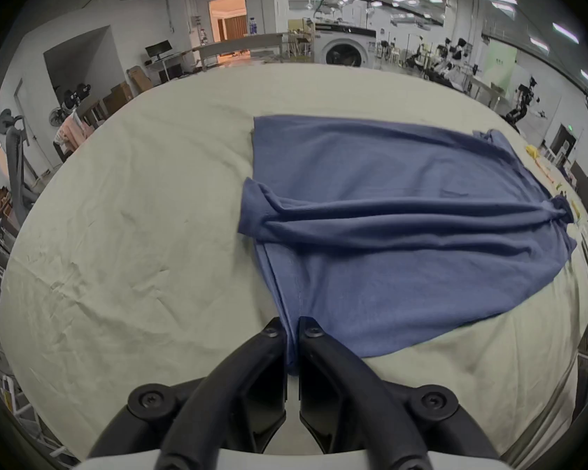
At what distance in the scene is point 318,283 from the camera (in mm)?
158

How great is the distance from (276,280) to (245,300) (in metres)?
0.03

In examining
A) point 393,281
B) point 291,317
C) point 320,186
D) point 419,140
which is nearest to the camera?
point 291,317

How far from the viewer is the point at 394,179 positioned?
19.6 centimetres

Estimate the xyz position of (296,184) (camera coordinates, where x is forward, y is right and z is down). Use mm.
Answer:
(187, 2, -48)

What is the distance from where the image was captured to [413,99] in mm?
377

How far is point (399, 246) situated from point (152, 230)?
23.7 centimetres

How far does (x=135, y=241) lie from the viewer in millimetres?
151

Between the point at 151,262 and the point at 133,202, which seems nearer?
the point at 151,262

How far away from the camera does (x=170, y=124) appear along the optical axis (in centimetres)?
28.0

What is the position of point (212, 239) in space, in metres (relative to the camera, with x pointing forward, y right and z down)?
(0.153, -0.066, 0.004)

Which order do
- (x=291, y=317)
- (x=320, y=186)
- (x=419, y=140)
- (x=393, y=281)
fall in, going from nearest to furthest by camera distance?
(x=291, y=317) < (x=393, y=281) < (x=320, y=186) < (x=419, y=140)

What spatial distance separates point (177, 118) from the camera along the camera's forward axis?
29.2cm

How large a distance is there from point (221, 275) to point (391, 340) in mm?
143

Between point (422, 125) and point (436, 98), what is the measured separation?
0.43 metres

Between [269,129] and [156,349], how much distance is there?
0.841ft

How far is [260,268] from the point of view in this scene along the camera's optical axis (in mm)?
142

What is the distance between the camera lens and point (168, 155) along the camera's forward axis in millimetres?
221

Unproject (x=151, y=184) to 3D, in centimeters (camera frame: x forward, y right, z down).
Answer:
(19.1, -16.9, -5.9)

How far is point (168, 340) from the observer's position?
0.11 m

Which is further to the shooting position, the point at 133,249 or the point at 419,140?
the point at 419,140

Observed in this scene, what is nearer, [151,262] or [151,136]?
[151,262]

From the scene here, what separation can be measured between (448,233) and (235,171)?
242 mm
